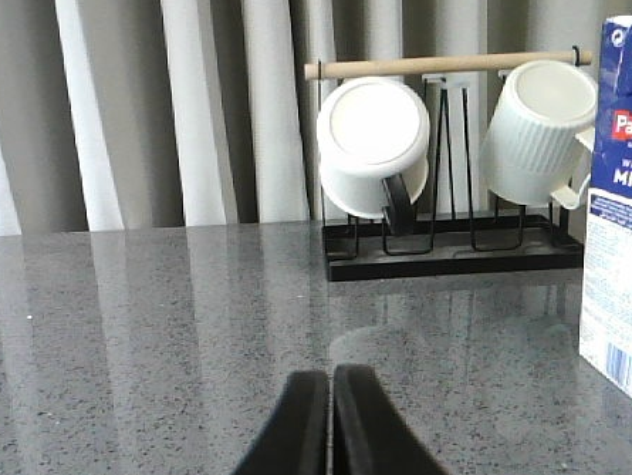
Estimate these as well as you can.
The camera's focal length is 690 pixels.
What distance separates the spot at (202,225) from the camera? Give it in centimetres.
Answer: 78.6 centimeters
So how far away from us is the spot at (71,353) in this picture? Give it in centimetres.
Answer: 48.4 centimeters
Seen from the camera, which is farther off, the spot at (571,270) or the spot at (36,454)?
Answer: The spot at (571,270)
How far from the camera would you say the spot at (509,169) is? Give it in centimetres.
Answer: 56.4 centimeters
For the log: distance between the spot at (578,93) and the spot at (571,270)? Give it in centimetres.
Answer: 14.5 centimeters
